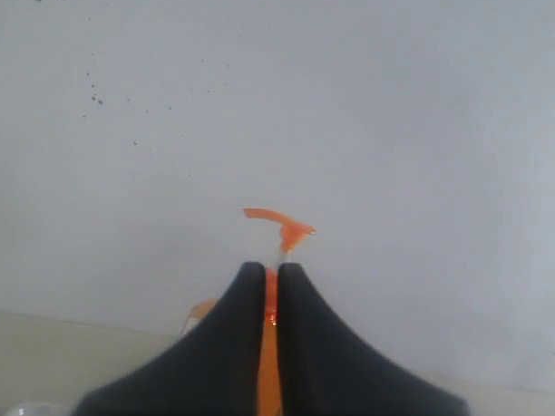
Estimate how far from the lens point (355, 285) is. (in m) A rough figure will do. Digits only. 0.89
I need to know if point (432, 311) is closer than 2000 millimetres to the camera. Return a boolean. true
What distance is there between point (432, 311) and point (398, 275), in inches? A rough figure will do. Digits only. 6
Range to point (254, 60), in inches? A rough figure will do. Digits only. 27
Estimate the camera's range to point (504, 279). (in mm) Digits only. 1082
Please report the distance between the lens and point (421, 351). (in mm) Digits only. 1027
